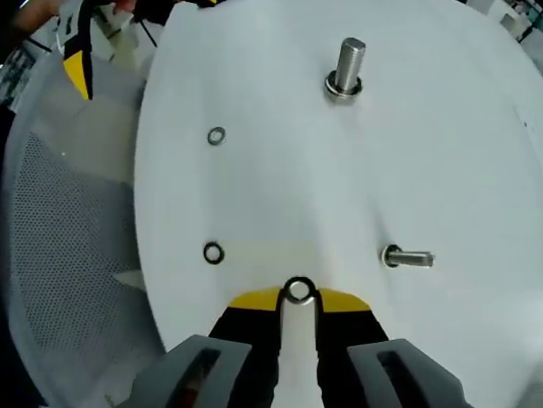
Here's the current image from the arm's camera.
1. Report the depth value at point x=115, y=274. (Unit: inches)
6.5 inches
2. dist point x=446, y=334 to point x=115, y=274 (inches)?
12.8 inches
3. For my depth test, please say which of point x=198, y=157 and point x=129, y=126 is the farther object.
point x=129, y=126
4. I want the one farther from the camera, point x=446, y=334 or point x=118, y=131.
point x=118, y=131
5. What is the depth value of point x=133, y=84 (inches)?
8.6 inches
